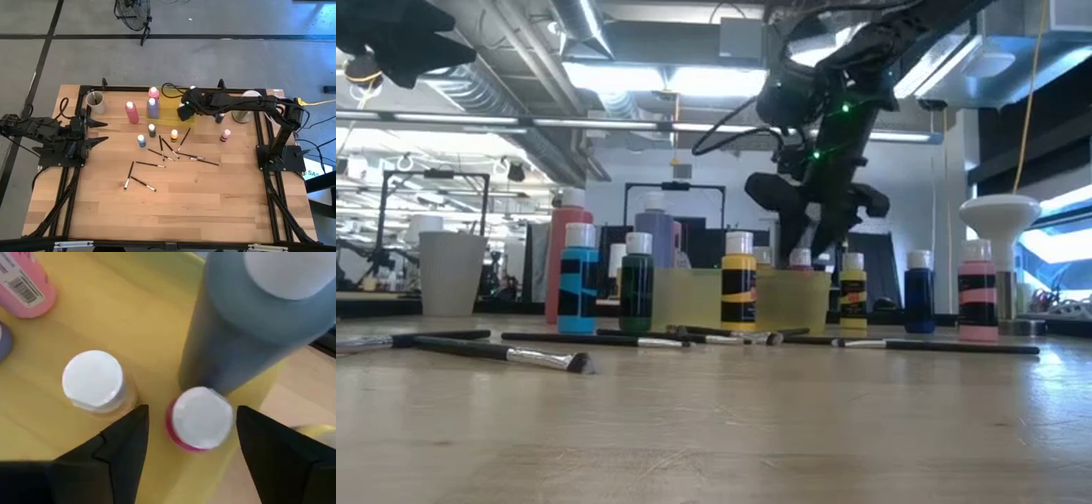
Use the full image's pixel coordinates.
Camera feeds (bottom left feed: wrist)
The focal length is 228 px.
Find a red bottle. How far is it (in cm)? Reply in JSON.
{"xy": [195, 420], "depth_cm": 9.9}
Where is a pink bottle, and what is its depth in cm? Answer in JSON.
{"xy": [17, 284], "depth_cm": 17.1}
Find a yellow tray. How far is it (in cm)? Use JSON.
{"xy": [56, 343], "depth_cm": 20.9}
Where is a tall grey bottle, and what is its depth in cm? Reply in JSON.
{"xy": [252, 329], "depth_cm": 7.2}
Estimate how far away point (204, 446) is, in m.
0.097
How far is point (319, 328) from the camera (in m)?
0.073
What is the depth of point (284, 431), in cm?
7.7
